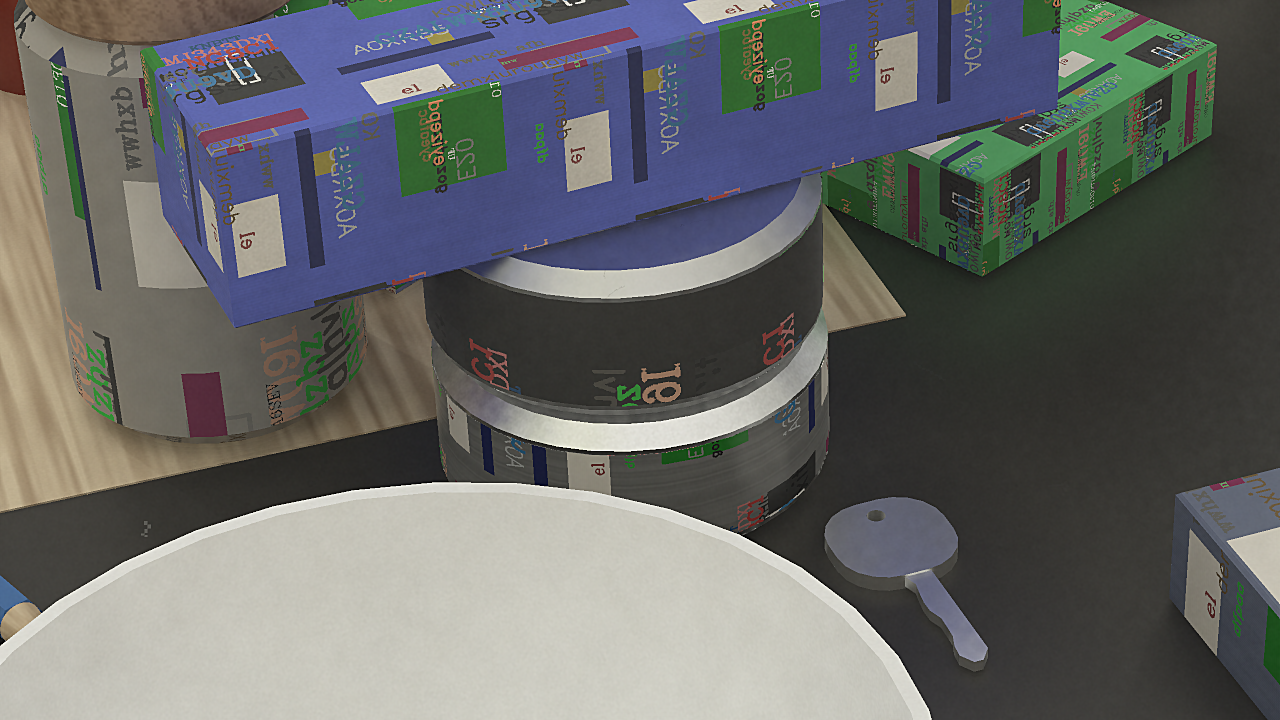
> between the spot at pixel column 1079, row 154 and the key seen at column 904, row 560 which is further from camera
the spot at pixel column 1079, row 154
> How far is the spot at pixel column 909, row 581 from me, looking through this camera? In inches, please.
26.8 in
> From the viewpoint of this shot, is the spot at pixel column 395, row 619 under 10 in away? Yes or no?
no
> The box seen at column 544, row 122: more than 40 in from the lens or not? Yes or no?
no
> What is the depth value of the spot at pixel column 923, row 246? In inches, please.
31.1 in
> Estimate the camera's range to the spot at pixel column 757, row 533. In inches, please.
27.6 in
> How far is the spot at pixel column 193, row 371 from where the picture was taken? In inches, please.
28.3 in
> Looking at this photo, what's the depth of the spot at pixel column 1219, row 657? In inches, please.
25.9 in
